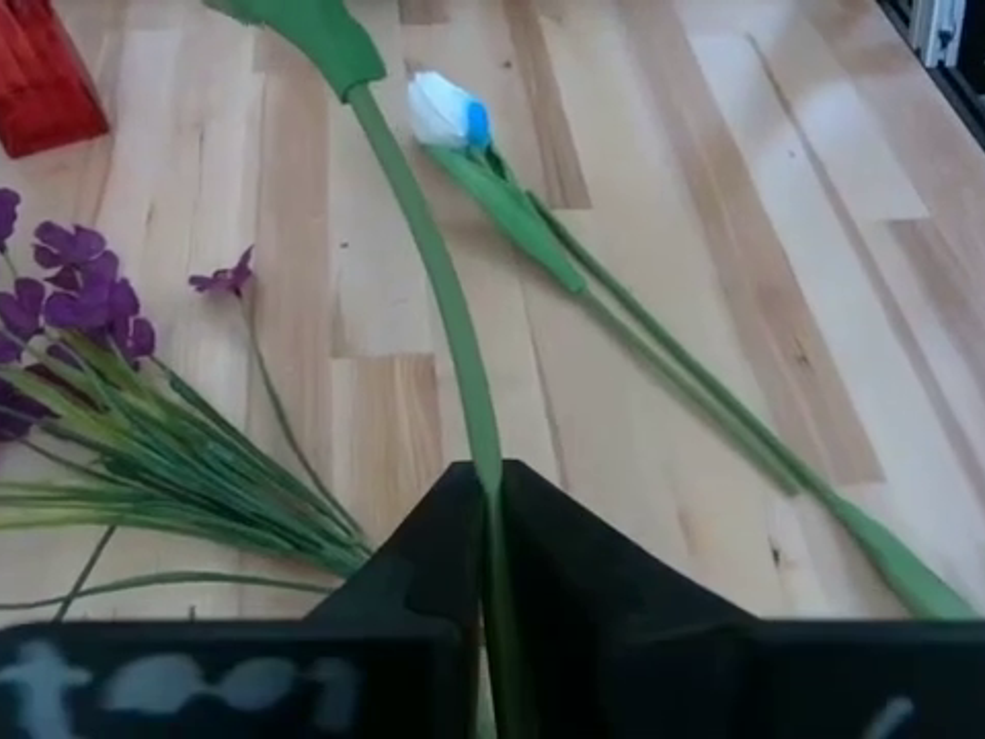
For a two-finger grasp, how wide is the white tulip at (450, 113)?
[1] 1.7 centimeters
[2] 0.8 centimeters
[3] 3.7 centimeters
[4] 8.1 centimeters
[3] 3.7 centimeters

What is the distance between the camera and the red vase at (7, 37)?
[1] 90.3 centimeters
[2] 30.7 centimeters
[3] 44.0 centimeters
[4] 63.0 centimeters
[2] 30.7 centimeters

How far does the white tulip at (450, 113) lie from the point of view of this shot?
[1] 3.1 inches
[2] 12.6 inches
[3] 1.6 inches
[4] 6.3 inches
[2] 12.6 inches

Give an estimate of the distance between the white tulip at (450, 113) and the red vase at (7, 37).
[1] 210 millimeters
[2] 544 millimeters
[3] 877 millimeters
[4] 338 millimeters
[1] 210 millimeters

